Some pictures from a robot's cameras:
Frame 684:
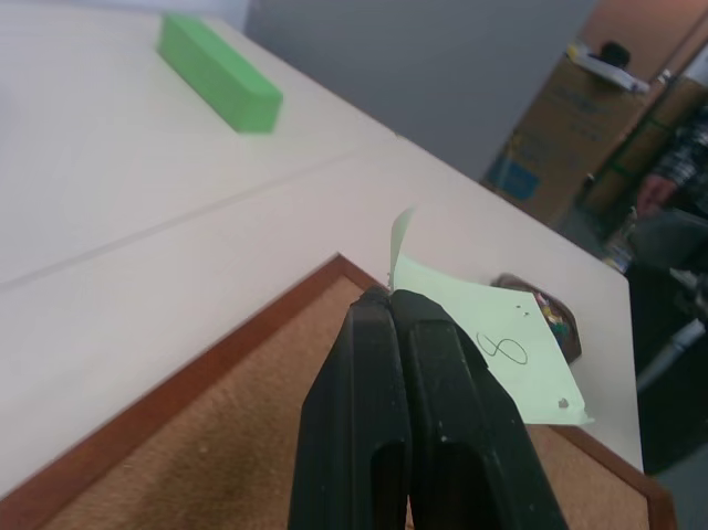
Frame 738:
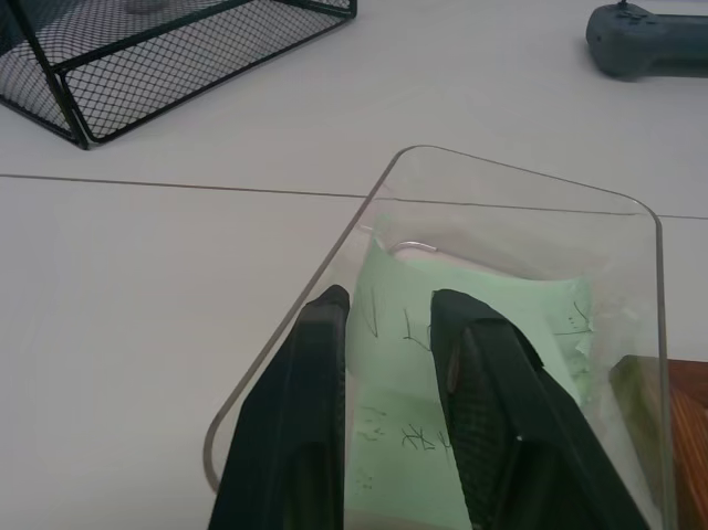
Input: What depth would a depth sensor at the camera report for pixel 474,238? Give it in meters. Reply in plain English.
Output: Pixel 474,238 lies at roughly 0.213 m from the camera.
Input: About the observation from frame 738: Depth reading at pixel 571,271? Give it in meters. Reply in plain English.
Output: Looking through the camera, pixel 571,271 is about 0.201 m away.
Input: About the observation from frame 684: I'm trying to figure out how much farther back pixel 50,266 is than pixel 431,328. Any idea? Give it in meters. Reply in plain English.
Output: From the camera, pixel 50,266 is more distant than pixel 431,328 by 0.170 m.
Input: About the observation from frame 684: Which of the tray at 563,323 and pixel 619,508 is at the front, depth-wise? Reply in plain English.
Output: Of the tray at 563,323 and pixel 619,508, the one in front from the camera's view is pixel 619,508.
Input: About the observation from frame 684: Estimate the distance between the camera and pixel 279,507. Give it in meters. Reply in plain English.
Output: Along the camera's viewing axis, pixel 279,507 is 0.187 m out.
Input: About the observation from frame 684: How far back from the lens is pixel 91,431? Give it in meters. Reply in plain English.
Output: The scene depth at pixel 91,431 is 0.187 m.
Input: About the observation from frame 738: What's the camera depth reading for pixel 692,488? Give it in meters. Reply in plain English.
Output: Pixel 692,488 appears at a camera distance of 0.129 m.
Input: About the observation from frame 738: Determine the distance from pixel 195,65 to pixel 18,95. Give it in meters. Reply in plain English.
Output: Straight-line distance, pixel 195,65 to pixel 18,95: 0.116 m.
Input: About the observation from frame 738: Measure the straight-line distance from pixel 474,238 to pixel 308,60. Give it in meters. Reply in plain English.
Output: The segment joining pixel 474,238 and pixel 308,60 has a length of 0.223 m.
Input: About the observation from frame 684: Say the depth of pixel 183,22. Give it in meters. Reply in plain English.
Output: Pixel 183,22 appears at a camera distance of 0.484 m.
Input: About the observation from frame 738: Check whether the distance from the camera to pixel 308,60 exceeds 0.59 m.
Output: nope
